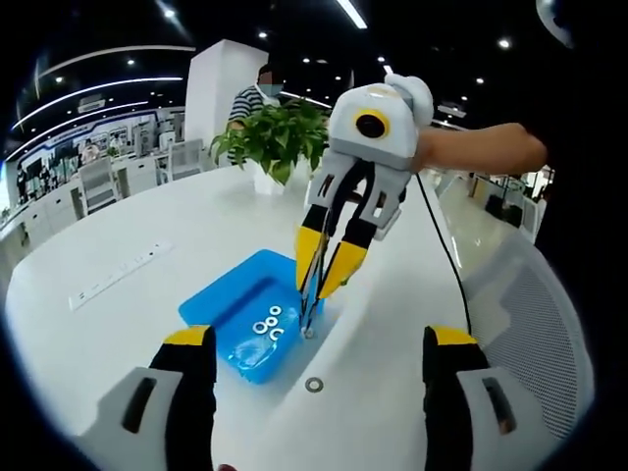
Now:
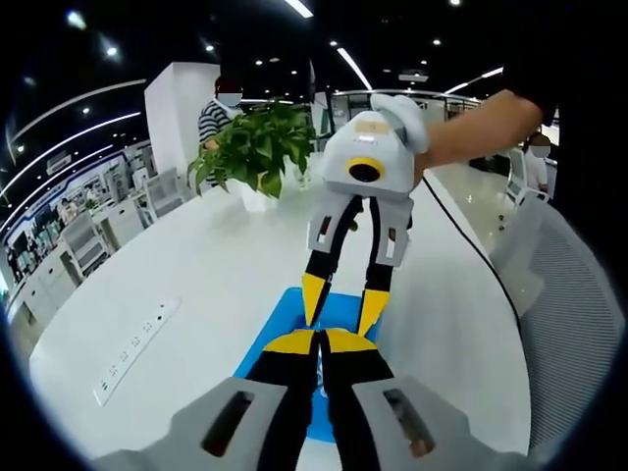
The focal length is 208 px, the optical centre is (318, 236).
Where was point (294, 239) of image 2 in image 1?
[287, 223]
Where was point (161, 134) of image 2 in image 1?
[196, 106]
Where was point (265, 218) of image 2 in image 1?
[269, 201]
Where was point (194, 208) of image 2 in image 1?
[209, 178]
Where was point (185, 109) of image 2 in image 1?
[226, 87]
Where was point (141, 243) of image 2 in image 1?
[151, 196]
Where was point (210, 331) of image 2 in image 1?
[189, 273]
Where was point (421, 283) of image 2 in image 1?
[385, 284]
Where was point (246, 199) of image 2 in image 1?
[257, 181]
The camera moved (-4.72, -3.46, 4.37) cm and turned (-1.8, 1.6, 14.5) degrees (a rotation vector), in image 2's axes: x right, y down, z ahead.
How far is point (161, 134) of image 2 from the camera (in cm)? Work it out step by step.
Same point in image 1: (196, 106)
Lens distortion: too large to triangulate
Depth by eye ≈ 228.4 cm
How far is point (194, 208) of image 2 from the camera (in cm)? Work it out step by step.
Same point in image 1: (209, 178)
Lens distortion: too large to triangulate
Depth by eye ≈ 80.6 cm
